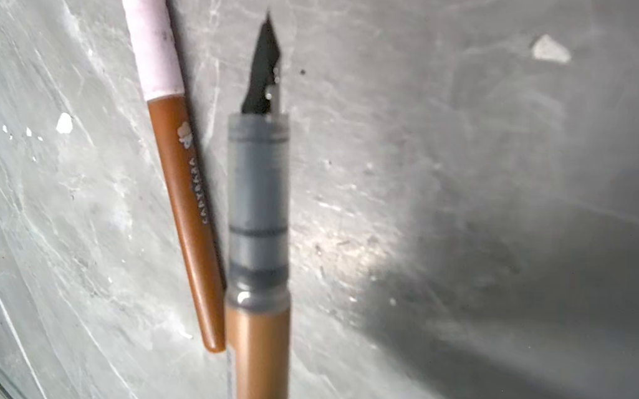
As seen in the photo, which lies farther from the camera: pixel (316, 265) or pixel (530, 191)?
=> pixel (316, 265)
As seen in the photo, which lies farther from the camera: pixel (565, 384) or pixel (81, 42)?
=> pixel (81, 42)
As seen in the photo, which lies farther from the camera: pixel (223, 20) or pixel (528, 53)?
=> pixel (223, 20)
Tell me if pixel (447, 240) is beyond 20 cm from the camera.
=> nope
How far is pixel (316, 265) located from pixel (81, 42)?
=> ~12.4 cm
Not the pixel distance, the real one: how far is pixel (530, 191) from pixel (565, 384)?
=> ~3.8 cm
